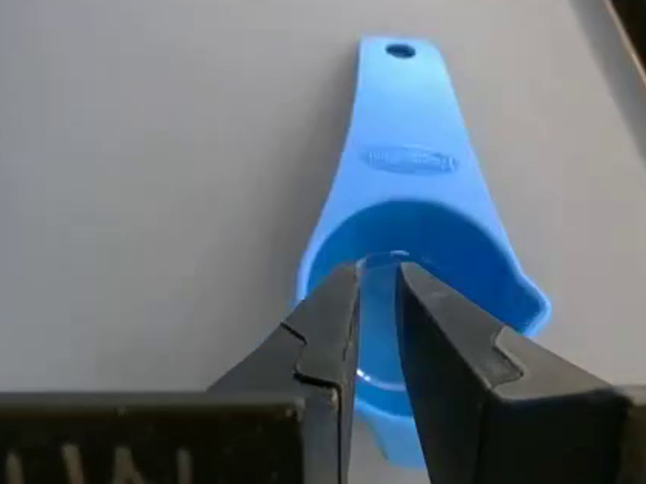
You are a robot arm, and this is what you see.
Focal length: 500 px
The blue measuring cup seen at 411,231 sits 5 inches from the camera.
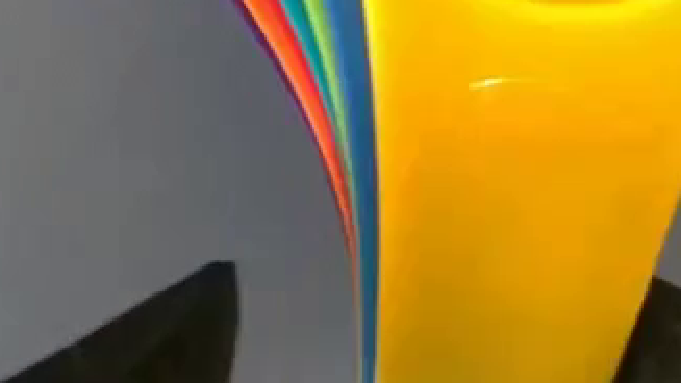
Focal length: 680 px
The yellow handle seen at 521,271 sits 3 inches from the camera.
